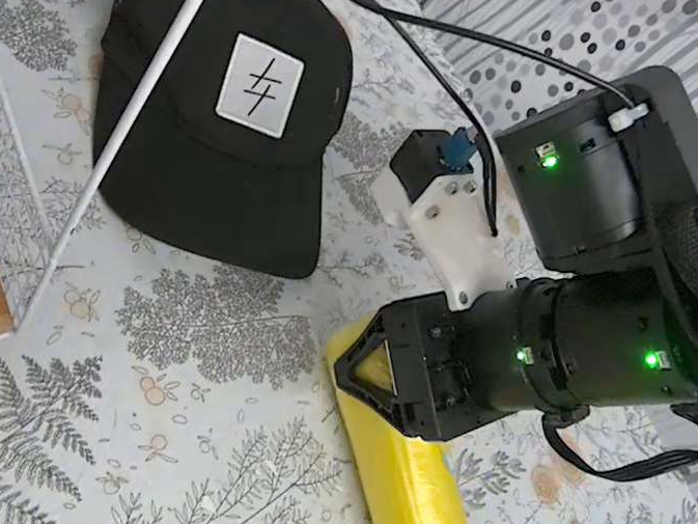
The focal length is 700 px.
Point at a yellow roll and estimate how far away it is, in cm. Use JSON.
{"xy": [405, 477], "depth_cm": 39.3}
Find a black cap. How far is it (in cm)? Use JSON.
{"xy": [218, 174], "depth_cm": 44.6}
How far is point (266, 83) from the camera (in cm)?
45.3
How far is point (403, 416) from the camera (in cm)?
35.6
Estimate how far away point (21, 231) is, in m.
0.38
